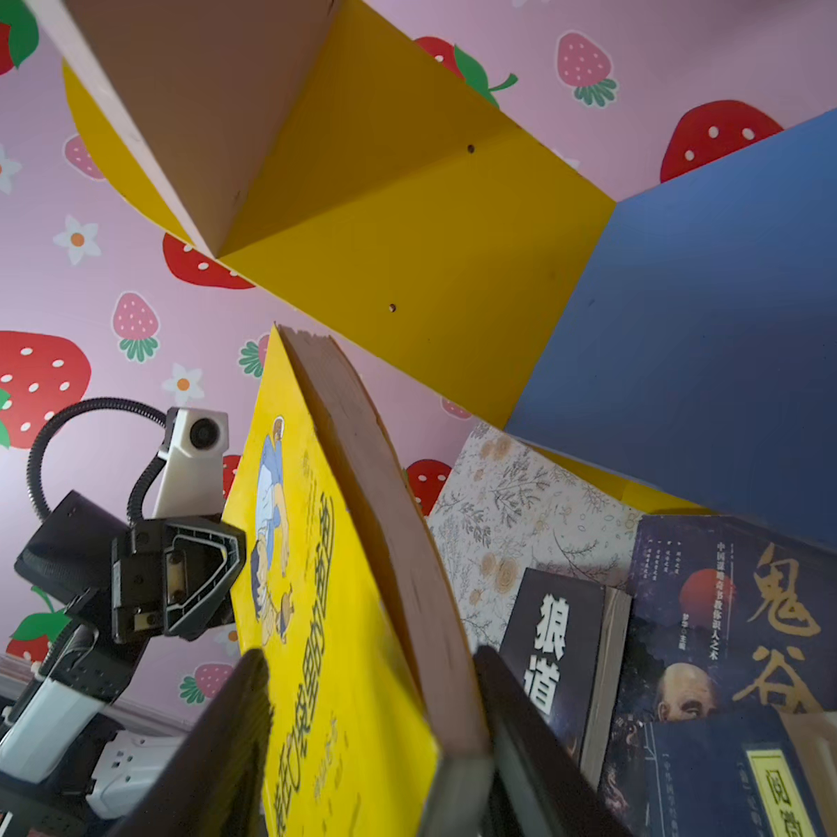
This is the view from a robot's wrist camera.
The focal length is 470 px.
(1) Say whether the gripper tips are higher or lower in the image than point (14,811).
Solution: higher
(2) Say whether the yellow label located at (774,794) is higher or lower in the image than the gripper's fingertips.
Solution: lower
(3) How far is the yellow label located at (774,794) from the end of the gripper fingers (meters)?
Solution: ~0.240 m
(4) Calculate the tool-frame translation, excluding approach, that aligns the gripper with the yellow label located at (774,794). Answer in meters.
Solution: right by 0.181 m and down by 0.149 m
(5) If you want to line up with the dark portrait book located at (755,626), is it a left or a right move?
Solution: right
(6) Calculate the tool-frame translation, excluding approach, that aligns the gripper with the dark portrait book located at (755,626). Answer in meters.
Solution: right by 0.229 m and down by 0.143 m
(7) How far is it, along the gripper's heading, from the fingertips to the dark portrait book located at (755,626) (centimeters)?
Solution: ~12.8 cm
